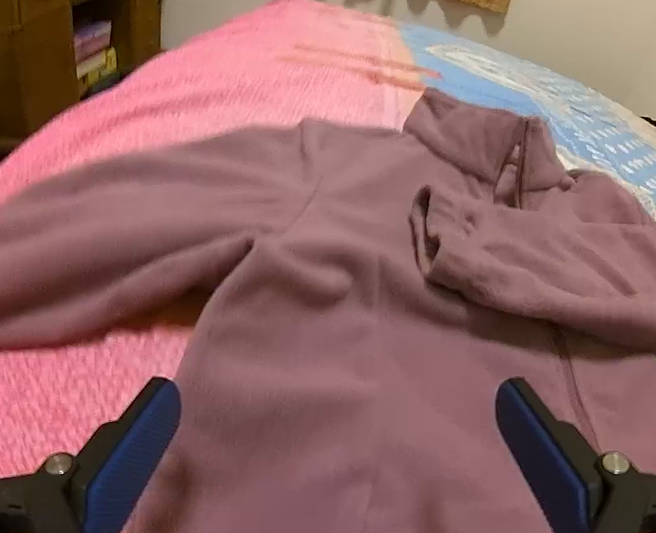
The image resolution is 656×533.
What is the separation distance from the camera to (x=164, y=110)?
0.329m

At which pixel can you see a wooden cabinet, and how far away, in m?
(48, 23), 0.860 m

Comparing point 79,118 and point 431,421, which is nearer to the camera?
point 431,421

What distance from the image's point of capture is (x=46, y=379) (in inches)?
5.84

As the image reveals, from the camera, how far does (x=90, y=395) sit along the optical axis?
0.150 metres

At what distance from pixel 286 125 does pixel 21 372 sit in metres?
0.275

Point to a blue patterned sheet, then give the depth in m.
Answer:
(632, 155), 0.600 m

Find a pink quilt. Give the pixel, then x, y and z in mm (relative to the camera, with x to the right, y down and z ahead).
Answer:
(123,131), at (-180, -120, 294)

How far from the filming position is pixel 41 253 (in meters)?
0.158

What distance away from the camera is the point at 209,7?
162.0cm

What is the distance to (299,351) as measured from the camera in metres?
0.172

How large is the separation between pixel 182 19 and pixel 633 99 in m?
2.552

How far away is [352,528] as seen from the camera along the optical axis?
0.425 ft

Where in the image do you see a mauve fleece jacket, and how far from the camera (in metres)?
[346,297], 0.198 metres

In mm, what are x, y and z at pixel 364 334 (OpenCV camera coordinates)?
(18, 34, 191)

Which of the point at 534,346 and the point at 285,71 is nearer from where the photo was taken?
the point at 534,346

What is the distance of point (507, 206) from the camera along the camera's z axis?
1.032 ft

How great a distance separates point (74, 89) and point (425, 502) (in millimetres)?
1642

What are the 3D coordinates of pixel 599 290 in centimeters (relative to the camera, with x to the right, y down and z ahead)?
(20.8, 1.8, 24.4)

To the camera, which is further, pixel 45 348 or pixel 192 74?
pixel 192 74

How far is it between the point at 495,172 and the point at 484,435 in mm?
233
